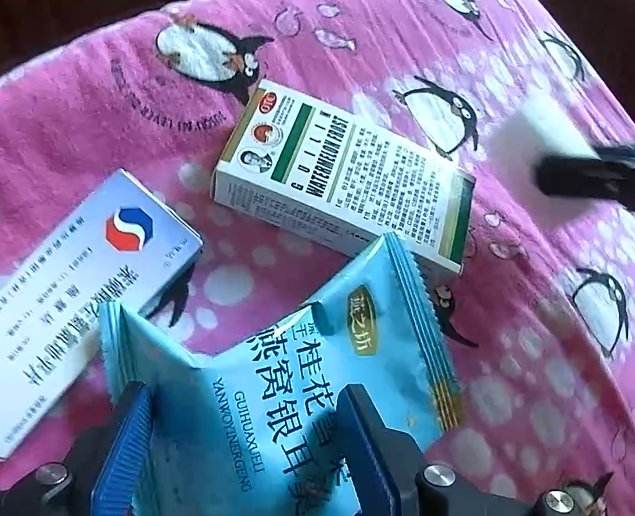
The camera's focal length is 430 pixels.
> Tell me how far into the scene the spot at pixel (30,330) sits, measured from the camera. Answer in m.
0.122 m
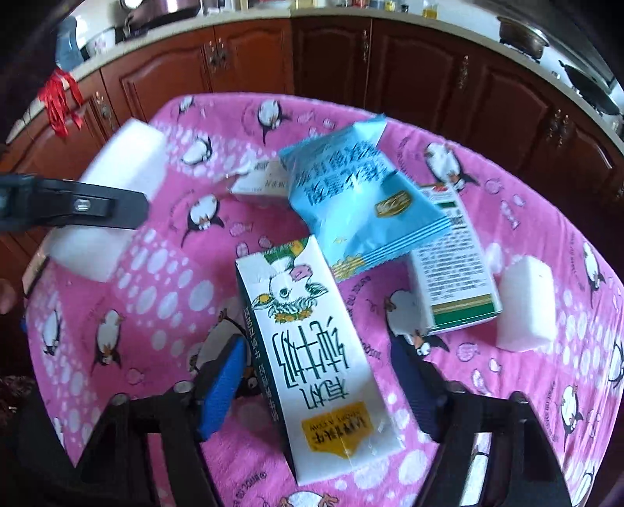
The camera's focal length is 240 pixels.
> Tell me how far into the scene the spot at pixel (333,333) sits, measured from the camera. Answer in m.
0.104 m
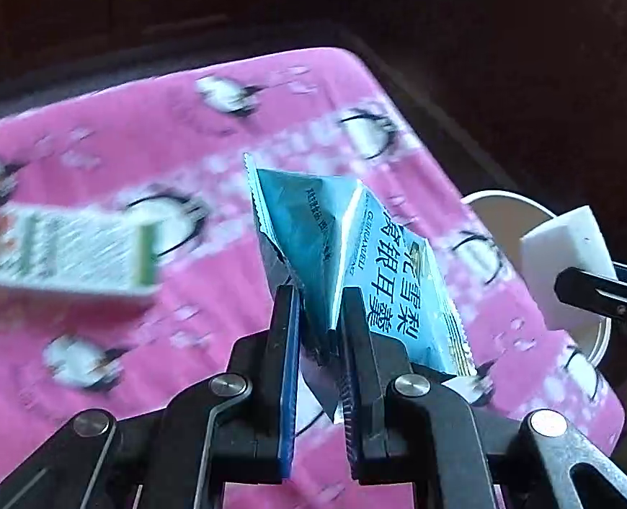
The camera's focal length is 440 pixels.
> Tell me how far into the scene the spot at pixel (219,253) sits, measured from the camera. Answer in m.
0.299 m
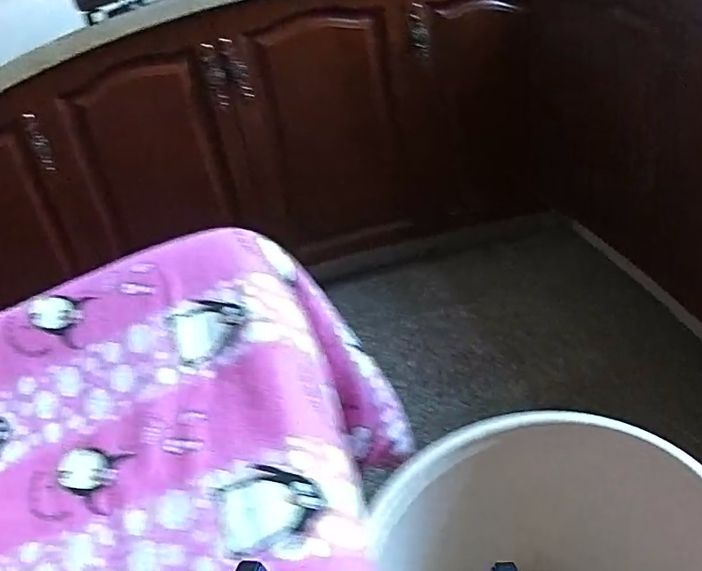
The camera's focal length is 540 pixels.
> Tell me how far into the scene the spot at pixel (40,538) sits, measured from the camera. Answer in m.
0.248 m
